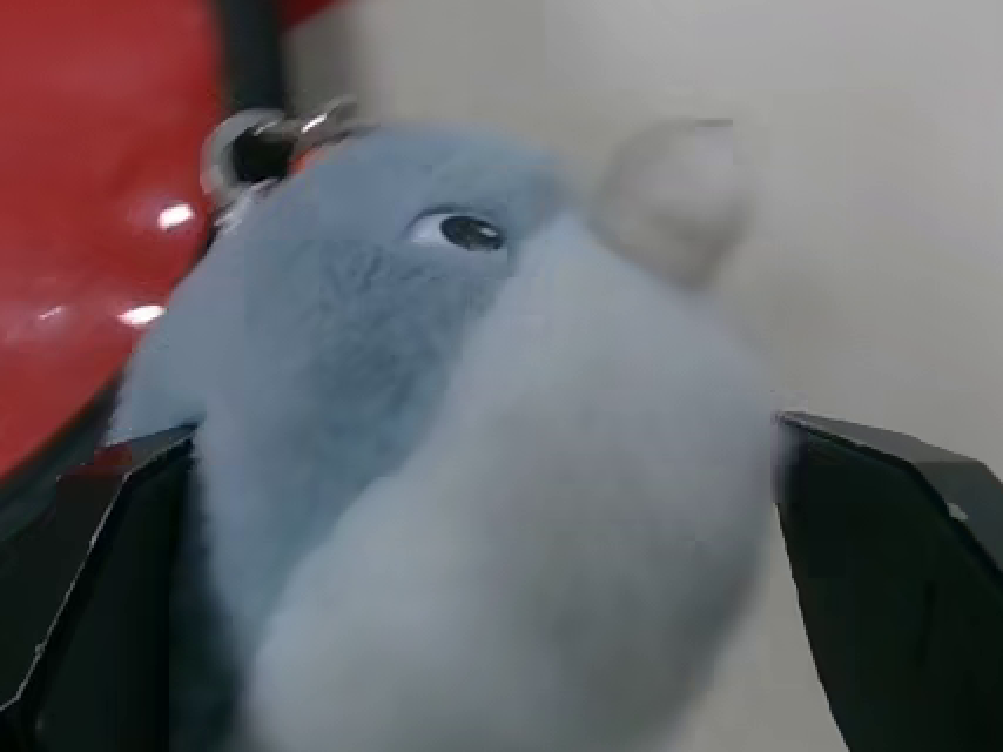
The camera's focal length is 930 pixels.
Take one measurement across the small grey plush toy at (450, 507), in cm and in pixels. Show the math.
Physical size ≈ 5.9 cm
Edge pixels: (186, 541), (774, 466)
Apparent size = √((774 - 186)² + (541 - 466)²) = 593 px
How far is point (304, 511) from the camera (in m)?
0.082
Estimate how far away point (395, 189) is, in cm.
9.4
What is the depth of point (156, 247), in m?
0.132
